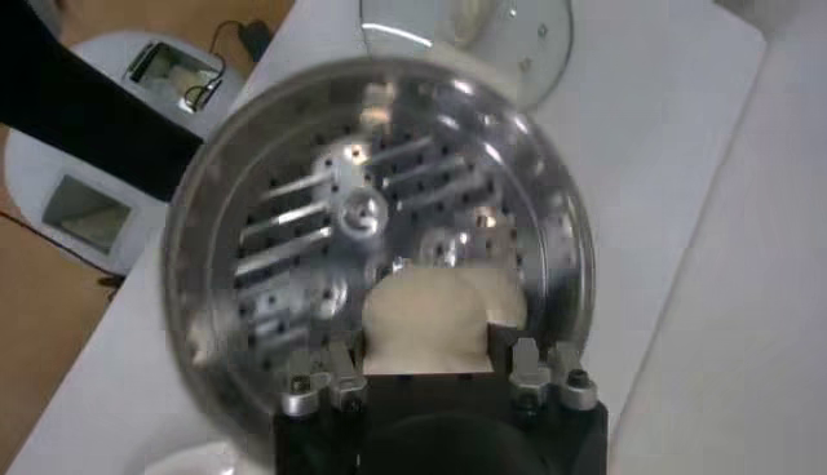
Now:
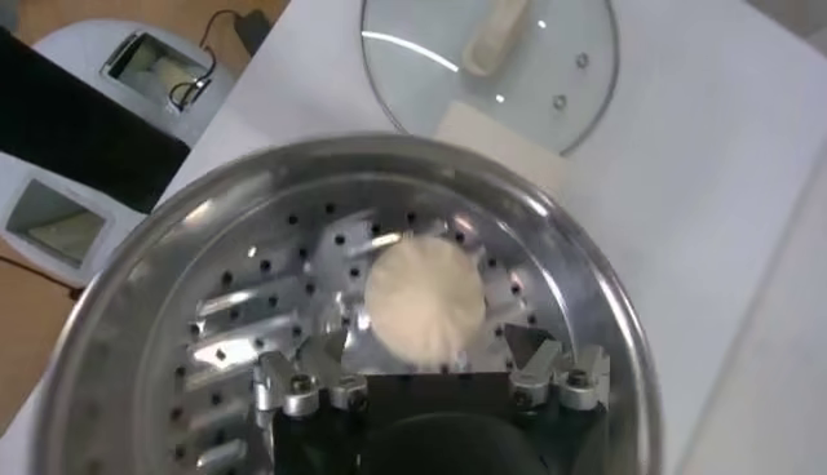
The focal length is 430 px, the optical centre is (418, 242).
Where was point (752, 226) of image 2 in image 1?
[694, 163]
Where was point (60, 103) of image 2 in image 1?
[95, 99]
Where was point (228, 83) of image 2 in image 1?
[238, 83]
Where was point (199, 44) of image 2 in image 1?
[209, 51]
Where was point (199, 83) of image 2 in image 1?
[210, 86]
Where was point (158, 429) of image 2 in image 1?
[221, 295]
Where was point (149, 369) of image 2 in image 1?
[213, 251]
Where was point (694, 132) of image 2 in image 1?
[640, 87]
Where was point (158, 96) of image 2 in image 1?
[173, 98]
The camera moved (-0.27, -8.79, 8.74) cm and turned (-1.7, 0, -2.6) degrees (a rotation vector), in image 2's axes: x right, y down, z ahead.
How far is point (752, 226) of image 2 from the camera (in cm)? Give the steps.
Same point in image 1: (694, 163)
Lens distortion: small
With the camera's turn undone = (694, 163) rotated by (1.7, 0, 2.6) degrees = (699, 162)
Parallax in y = 162 - 226 = -64 px
Pixels from centre = 162 - 242 = -80 px
Depth = (focal length × move down - pixels from centre × move ahead) / parallax = (430 × (-8.79) - (-80) × 8.74) / (-64) = (-3779.7 - (-699.2)) / (-64) = -3080.5 / (-64) = 48.1 cm
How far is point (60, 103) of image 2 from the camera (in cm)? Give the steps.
Same point in image 1: (95, 99)
Lens distortion: small
With the camera's turn undone = (95, 99) rotated by (1.7, 0, 2.6) degrees = (99, 70)
Parallax in x = 99 - 60 = 39 px
Pixels from centre = 99 - 418 = -319 px
Depth = (focal length × move right - pixels from centre × move ahead) / parallax = (430 × (-0.27) - (-319) × 8.74) / 39 = (-116.1 - (-2788.06)) / 39 = 2671.96 / 39 = 68.5 cm
